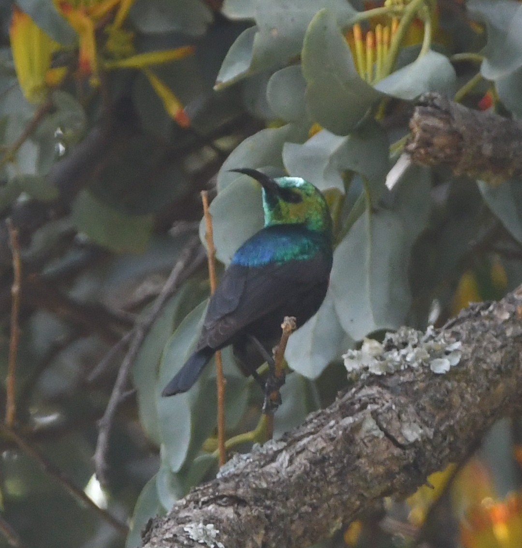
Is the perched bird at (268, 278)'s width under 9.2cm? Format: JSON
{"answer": true}
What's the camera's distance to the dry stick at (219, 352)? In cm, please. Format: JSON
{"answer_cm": 66.6}
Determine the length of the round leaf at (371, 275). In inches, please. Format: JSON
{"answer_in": 2.3}
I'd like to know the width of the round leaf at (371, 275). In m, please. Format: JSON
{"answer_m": 0.034}
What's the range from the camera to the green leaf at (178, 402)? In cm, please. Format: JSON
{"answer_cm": 70.4}
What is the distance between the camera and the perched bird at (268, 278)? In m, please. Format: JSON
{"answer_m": 0.735}
